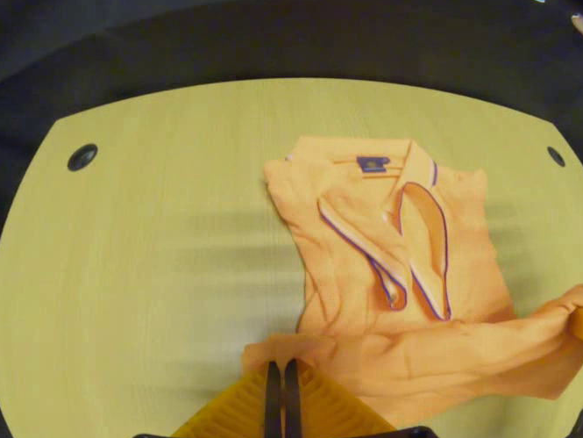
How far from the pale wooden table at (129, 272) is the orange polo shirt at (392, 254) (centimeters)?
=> Around 27.6cm, point to point.
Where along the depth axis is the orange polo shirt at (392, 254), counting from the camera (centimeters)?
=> Around 25.8cm.
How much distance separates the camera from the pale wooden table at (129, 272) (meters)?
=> 0.263m.
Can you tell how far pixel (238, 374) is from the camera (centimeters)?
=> 21.1cm or so.
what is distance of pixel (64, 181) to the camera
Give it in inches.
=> 13.3in.
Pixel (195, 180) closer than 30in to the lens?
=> Yes
